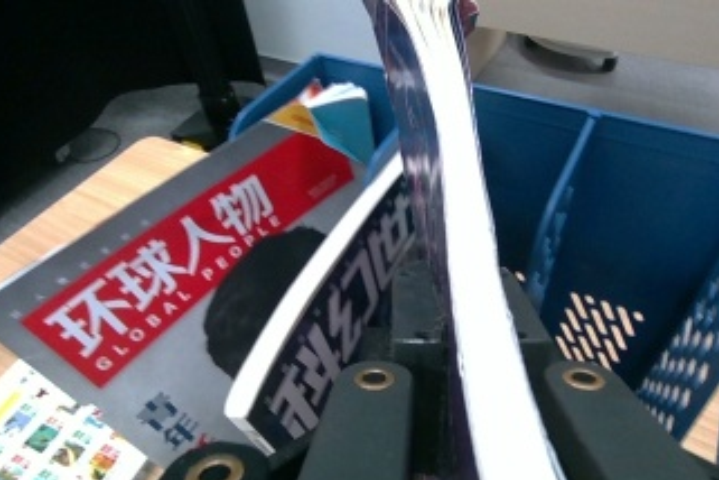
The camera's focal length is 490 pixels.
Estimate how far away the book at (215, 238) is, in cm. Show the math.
Real span ≈ 17.5 cm
Opposite edges: (88, 402), (299, 131)
Span in the image = √((299 - 88)² + (402 - 131)²) = 343 px
Depth = focal length · real span / span in the image = 490 · 17.5 / 343 = 25.0 cm
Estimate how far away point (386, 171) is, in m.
0.231
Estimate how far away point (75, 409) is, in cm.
43.5
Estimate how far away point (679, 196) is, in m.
0.246
